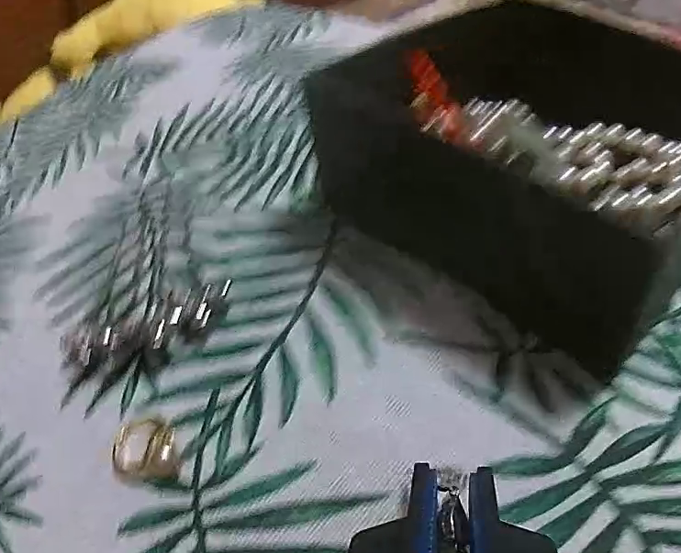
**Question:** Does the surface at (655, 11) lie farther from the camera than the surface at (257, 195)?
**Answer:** Yes.

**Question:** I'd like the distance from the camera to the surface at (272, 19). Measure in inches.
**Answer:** 15.9

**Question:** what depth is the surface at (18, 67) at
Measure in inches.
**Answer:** 32.3

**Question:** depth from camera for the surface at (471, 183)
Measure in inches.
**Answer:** 5.8

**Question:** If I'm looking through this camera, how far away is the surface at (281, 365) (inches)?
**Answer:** 6.7

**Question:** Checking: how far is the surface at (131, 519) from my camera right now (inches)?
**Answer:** 5.6

